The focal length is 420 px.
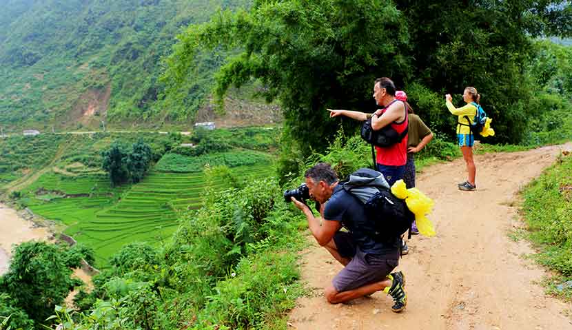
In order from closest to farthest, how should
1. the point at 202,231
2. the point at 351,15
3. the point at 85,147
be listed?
1. the point at 202,231
2. the point at 351,15
3. the point at 85,147

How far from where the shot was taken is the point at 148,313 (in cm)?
388

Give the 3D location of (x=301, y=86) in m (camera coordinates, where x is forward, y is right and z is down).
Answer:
(10.57, 0.39, -1.99)

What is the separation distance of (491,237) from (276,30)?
20.6ft

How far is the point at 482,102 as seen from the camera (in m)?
10.3

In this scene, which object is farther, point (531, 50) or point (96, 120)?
point (96, 120)

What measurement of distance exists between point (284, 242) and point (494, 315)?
2273 millimetres

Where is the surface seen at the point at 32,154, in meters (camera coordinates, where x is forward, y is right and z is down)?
(56.91, -34.66, -1.41)

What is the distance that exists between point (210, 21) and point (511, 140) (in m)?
8.63

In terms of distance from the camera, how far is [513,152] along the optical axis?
9.33 m

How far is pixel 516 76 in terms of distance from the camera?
35.4 ft

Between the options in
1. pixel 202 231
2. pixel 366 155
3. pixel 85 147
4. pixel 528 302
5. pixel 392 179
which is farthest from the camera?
pixel 85 147

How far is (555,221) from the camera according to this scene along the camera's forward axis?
4332 mm

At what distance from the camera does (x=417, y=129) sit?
4594mm

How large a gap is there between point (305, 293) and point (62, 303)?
1430 centimetres

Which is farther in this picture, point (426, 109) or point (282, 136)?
point (282, 136)

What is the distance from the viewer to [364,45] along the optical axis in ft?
28.8

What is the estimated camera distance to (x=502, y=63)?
10320mm

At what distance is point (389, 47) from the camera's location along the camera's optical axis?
896 centimetres

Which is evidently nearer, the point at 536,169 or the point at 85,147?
the point at 536,169

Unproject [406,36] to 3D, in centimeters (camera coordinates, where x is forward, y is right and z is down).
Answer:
(925, 268, -284)

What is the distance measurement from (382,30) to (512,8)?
4.04 m

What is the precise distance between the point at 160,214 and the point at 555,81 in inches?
1244
